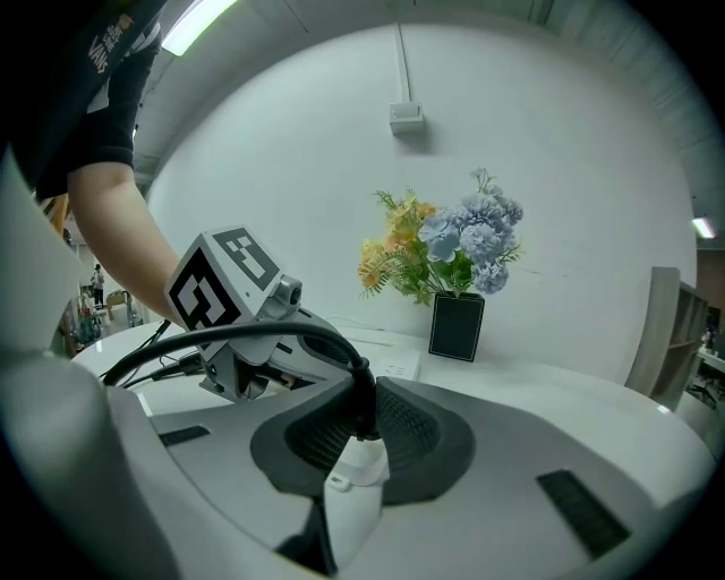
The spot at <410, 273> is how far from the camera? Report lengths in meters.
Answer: 0.265 m
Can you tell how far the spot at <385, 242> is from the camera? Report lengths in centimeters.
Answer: 24.3 cm
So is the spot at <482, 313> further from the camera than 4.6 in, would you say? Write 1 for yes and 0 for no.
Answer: 1
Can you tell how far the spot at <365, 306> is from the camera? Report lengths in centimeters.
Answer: 46.9 cm
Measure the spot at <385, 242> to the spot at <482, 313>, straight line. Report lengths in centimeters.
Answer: 21.1 cm
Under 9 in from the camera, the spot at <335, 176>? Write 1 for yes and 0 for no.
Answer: 0
